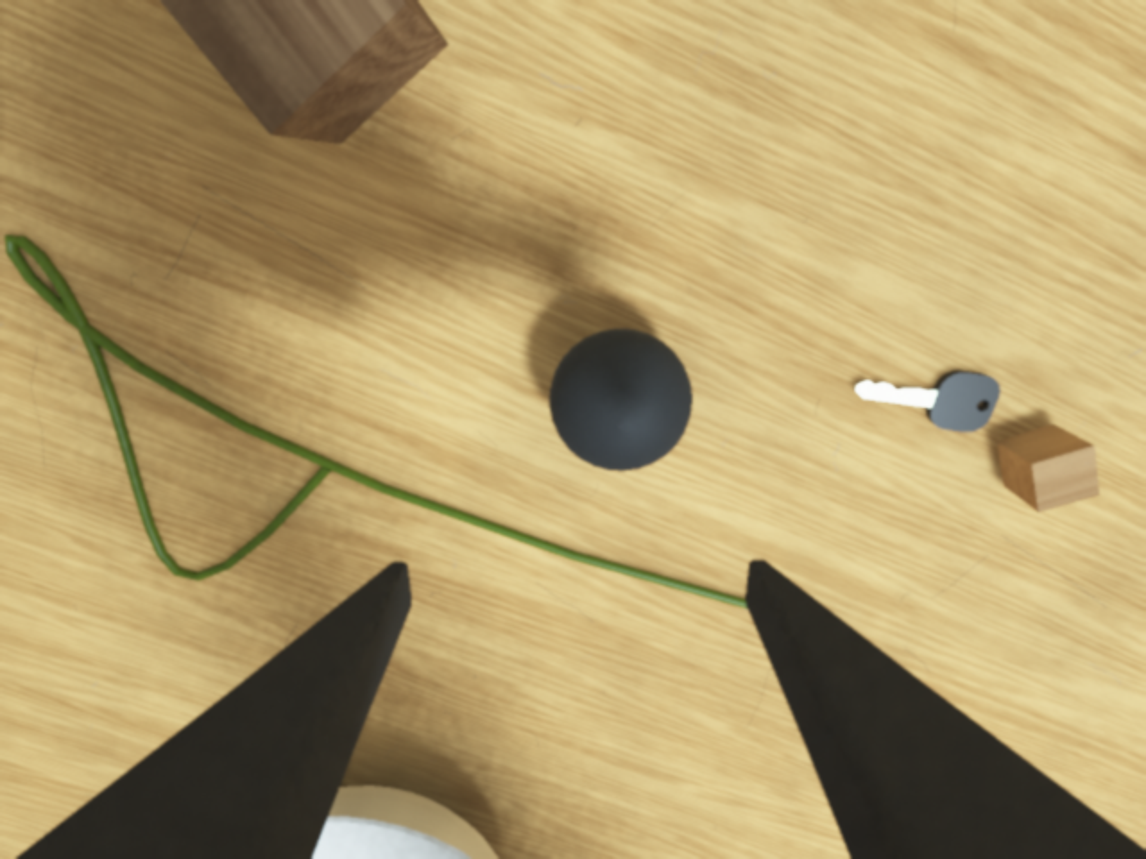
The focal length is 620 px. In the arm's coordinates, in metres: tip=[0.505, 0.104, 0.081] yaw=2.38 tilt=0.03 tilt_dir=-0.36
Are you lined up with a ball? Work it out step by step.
Ball: pixel (620, 399)
Spot straight below the gripper: (584, 446)
Gap right in the picture ≈ 0.009 m
Gap up in the picture ≈ 0.015 m
Picture right, in the arm's axes = (cos(yaw), sin(yaw)) = (cos(2.38), sin(2.38)) = (-0.724, 0.690)
Picture up, in the arm's axes = (-sin(yaw), cos(yaw)) = (-0.690, -0.724)
Move = gap right × picture right + gap up × picture up = 0.009 × (-0.724, 0.690) + 0.015 × (-0.690, -0.724) = (-0.017, -0.005) m
Target = tip + move = (0.505, 0.104) + (-0.017, -0.005) = (0.488, 0.099) m
Distance to move = √((-0.017)² + (-0.005)²) = 0.018 m
Lined up (within 0.02 m)? 0.018 < 0.02, so yes
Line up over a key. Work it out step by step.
Key: pixel (944, 398)
Spot straight below the gripper: (584, 446)
Gap right in the picture ≈ 0.116 m
Gap up in the picture ≈ 0.003 m
Picture right, in the arm's axes = (cos(yaw), sin(yaw)) = (cos(2.38), sin(2.38)) = (-0.724, 0.690)
Picture up, in the arm's axes = (-sin(yaw), cos(yaw)) = (-0.690, -0.724)
Move = gap right × picture right + gap up × picture up = 0.116 × (-0.724, 0.690) + 0.003 × (-0.690, -0.724) = (-0.086, 0.078) m
Target = tip + move = (0.505, 0.104) + (-0.086, 0.078) = (0.419, 0.182) m
Distance to move = √((-0.086)² + 0.078²) = 0.116 m
Already lined up (within 0.02 m)? 0.116 ≥ 0.02, so no
